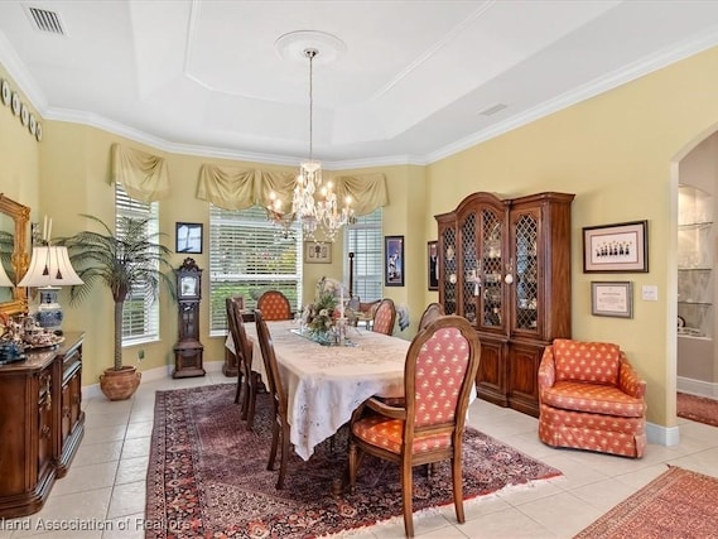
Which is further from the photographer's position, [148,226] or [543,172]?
[148,226]

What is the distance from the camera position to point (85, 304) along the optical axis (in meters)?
4.90

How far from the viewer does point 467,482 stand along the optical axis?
9.34 ft

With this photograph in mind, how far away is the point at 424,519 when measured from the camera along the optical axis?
245 cm

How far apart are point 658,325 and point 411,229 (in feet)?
11.5

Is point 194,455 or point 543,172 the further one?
point 543,172

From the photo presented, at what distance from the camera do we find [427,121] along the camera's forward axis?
5014 mm

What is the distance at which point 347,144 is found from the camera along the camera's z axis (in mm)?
5870

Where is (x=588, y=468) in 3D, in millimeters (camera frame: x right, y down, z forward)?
(1621, 1406, 3074)

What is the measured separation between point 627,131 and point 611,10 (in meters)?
1.17

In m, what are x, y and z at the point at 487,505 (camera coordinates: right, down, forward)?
(0.76, 1.40, 2.59)

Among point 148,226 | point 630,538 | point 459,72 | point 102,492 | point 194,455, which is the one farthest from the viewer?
point 148,226

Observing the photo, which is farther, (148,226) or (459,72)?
(148,226)

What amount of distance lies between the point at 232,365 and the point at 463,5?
4.83 m

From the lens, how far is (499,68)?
3.79 m

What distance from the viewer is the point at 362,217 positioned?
6844mm

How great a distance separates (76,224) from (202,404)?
7.91 feet

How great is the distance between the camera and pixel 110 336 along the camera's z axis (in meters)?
5.14

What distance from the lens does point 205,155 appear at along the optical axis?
6.14 meters

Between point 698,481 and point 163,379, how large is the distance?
551cm

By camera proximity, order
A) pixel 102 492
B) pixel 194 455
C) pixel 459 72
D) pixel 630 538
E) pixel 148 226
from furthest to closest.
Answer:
pixel 148 226
pixel 459 72
pixel 194 455
pixel 102 492
pixel 630 538

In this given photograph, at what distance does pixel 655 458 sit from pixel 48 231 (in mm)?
5827

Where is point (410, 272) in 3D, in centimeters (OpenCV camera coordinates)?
(76, 4, 642)
